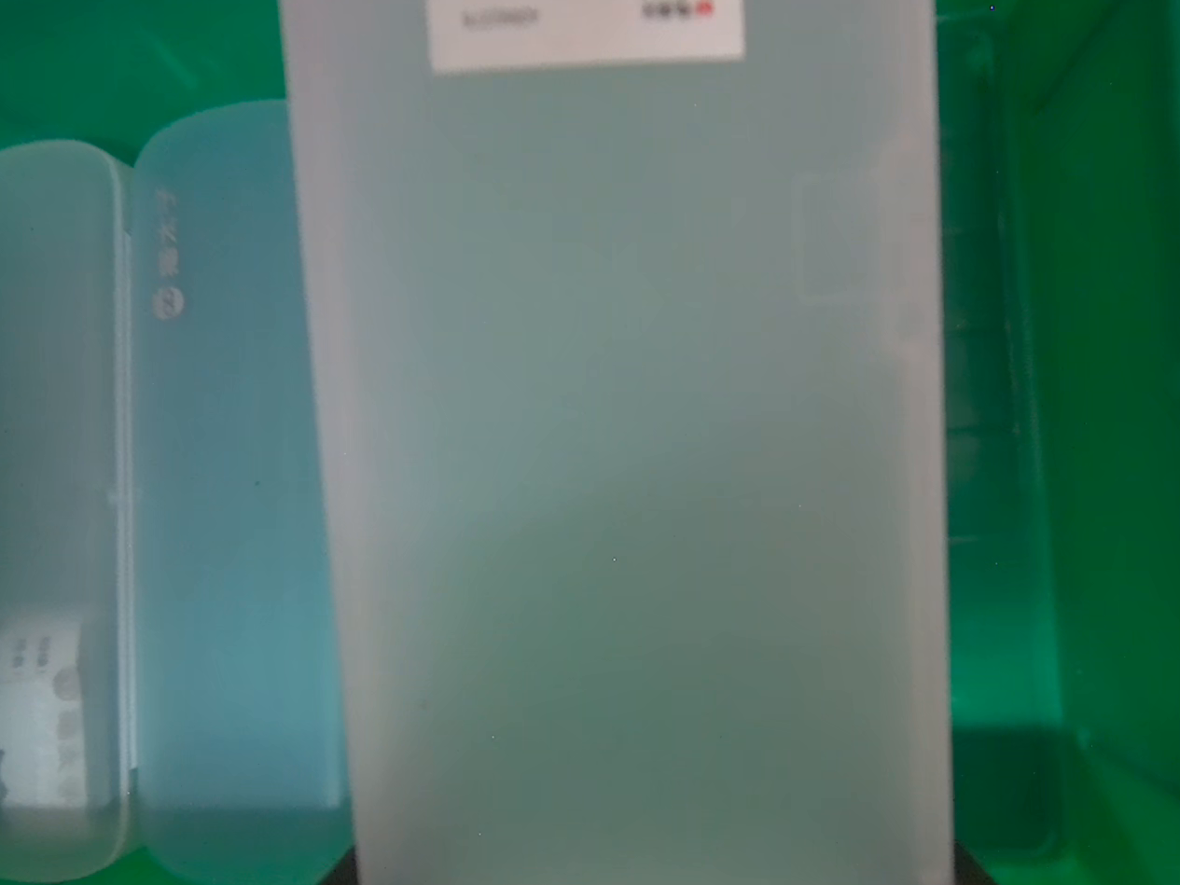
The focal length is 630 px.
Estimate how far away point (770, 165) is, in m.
0.073
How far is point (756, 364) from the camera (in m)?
0.076
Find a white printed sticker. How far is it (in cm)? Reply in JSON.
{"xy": [589, 0], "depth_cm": 6.9}
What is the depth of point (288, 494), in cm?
19.4
